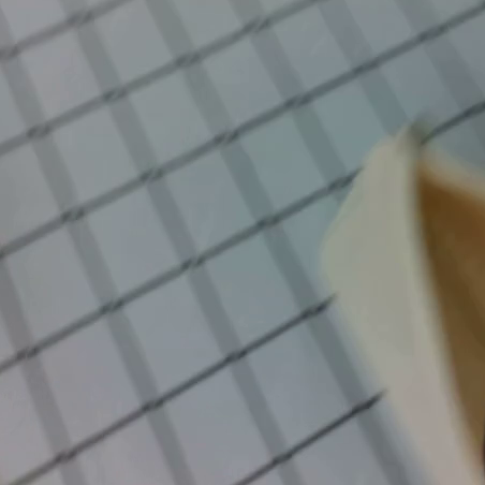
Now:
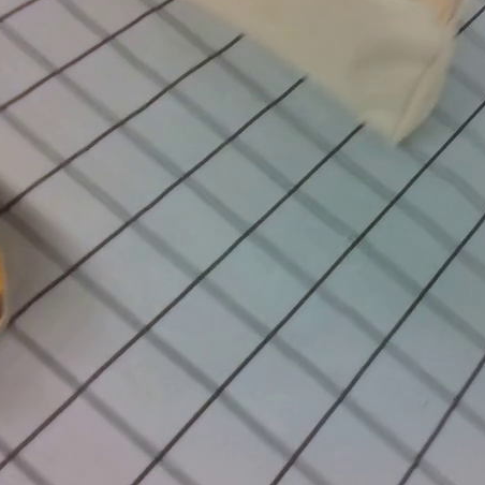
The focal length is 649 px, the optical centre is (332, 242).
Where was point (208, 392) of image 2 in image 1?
out of view
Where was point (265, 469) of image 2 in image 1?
out of view
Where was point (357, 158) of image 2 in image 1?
out of view
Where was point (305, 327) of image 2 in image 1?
out of view
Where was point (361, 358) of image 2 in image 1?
out of view
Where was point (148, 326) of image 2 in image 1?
out of view
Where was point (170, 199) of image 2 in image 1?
out of view
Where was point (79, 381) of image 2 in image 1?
out of view
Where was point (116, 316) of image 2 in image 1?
out of view
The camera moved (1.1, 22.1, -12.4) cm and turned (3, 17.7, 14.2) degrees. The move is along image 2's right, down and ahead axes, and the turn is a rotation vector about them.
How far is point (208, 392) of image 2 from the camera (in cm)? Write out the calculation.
Same point in image 1: out of view, so can't triangulate
Depth ~ 31.5 cm
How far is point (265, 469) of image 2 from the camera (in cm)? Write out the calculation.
Same point in image 1: out of view, so can't triangulate
Depth ~ 30.6 cm
